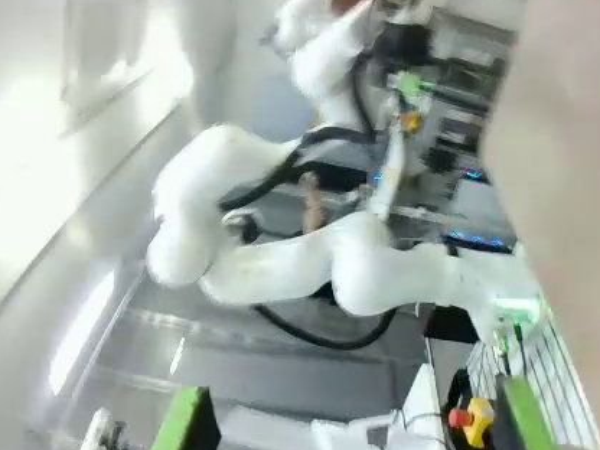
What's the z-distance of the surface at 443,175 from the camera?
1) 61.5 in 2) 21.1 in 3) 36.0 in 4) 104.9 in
4
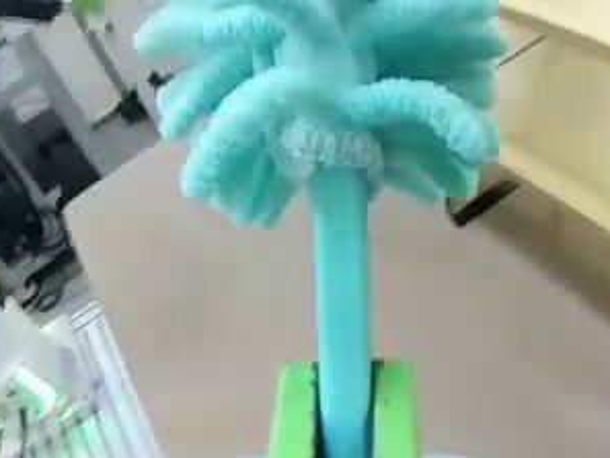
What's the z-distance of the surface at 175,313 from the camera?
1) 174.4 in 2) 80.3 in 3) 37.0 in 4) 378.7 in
3
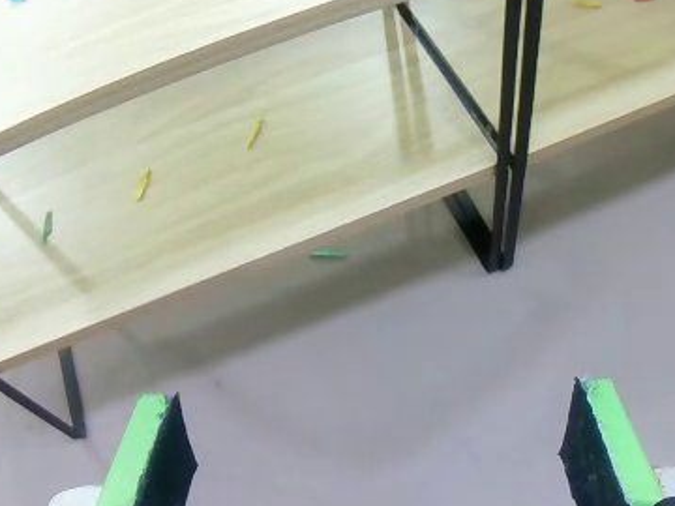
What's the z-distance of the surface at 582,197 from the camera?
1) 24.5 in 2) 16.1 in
1
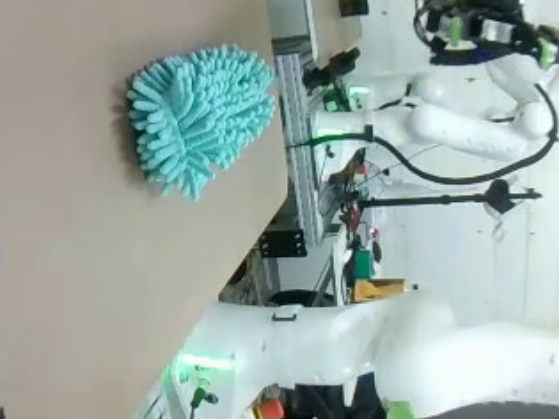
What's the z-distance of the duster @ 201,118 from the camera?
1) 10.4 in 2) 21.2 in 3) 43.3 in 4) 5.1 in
2
